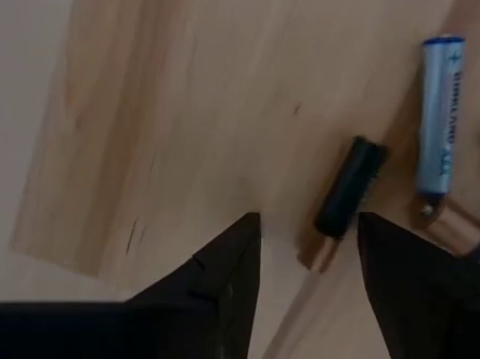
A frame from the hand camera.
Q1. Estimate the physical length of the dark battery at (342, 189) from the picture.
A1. Approximately 3 centimeters

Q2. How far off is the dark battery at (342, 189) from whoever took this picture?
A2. Approximately 10 centimeters

